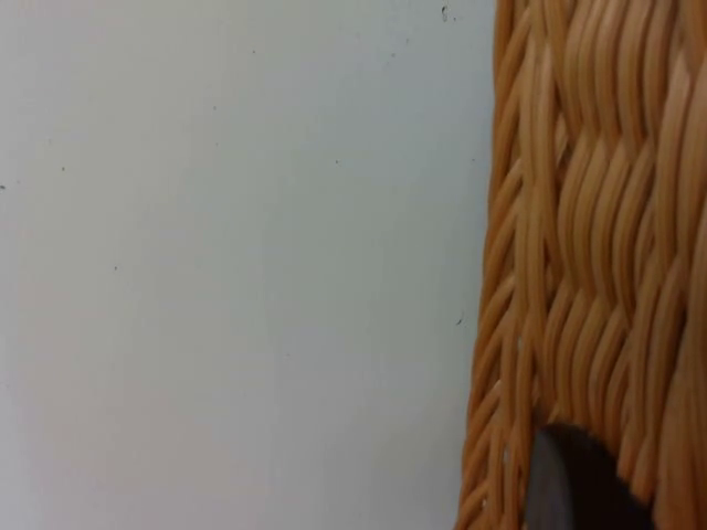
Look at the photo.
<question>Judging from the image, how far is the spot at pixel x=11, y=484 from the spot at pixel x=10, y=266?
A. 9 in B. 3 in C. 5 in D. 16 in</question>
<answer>B.</answer>
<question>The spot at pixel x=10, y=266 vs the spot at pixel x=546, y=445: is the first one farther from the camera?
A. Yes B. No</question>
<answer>A.</answer>
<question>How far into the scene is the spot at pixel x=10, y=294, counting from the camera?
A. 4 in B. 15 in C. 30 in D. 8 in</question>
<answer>D.</answer>
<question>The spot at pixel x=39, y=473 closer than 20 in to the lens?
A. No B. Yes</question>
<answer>B.</answer>
